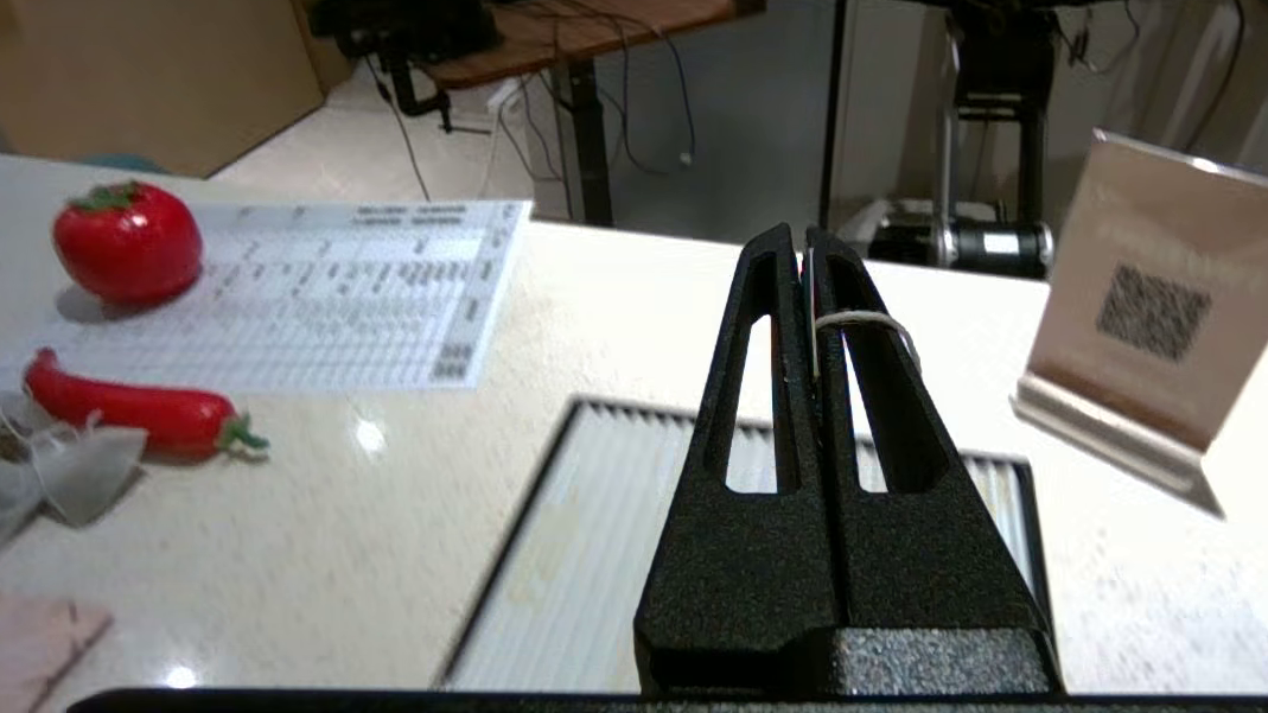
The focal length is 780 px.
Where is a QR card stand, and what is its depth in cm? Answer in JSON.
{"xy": [1171, 316], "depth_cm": 37.5}
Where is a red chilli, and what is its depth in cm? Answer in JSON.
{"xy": [132, 413], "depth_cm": 39.1}
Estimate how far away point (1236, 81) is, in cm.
128.3
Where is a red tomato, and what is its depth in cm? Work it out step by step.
Location: (128, 242)
Opposite edges: (100, 185), (159, 304)
Span in pixels = √((159 - 100)² + (304 - 185)²) = 133 px
Real span ≈ 8.3 cm
Distance = focal length × real span / span in pixels = 780 × 8.3 / 133 = 48.7 cm
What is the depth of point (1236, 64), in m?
1.288
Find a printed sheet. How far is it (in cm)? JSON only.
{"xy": [329, 297], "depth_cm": 50.8}
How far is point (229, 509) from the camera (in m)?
0.374
